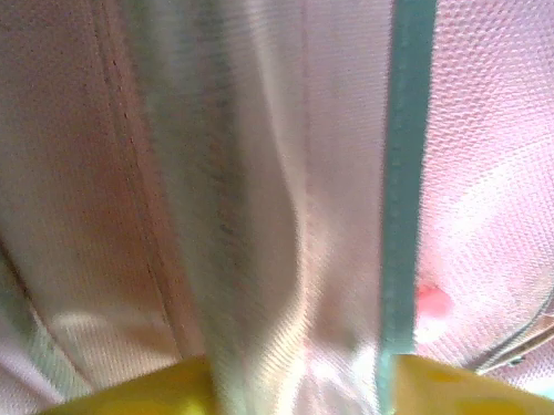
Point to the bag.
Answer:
(503, 114)

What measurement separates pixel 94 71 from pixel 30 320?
0.175 ft

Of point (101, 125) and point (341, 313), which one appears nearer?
point (101, 125)

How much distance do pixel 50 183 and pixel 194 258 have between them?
0.030m

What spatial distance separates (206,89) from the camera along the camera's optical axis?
73mm

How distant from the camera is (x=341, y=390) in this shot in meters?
0.106

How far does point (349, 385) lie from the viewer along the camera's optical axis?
0.349ft

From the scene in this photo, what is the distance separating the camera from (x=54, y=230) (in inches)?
3.48

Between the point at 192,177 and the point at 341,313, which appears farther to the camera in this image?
the point at 341,313

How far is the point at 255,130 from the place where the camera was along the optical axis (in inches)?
3.07

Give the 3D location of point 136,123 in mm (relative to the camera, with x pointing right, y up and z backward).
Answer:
(-24, 14, -76)

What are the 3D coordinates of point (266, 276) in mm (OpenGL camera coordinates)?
(-2, -13, -85)

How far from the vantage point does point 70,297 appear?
0.307 feet

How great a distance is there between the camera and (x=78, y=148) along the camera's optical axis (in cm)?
8.1

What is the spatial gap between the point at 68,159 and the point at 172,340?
4.6 centimetres

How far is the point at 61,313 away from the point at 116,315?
11 millimetres

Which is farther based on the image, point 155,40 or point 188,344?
point 188,344

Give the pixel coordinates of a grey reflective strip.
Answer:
(409, 114)

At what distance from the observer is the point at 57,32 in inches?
2.80
